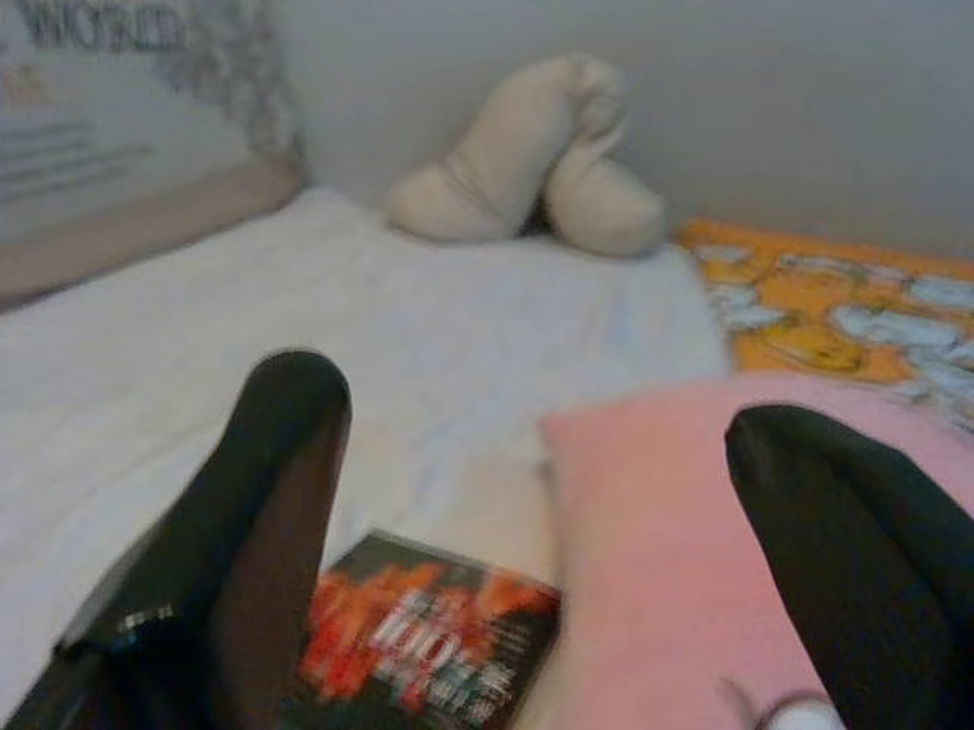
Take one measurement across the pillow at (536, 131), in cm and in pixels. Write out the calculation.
True size ≈ 37.7 cm
Edge pixels: (429, 238), (605, 64)
Size in pixels = √((605 - 429)² + (238 - 64)²) = 247 px
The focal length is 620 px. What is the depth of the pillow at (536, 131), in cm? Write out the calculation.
Distance = focal length × true size / size in pixels = 620 × 37.7 / 247 = 94.6 cm
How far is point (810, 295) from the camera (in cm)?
85.5
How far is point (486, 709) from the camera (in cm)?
28.9
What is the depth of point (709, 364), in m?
0.666
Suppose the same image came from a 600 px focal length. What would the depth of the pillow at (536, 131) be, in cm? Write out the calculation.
Distance = focal length × true size / size in pixels = 600 × 37.7 / 247 = 91.6 cm
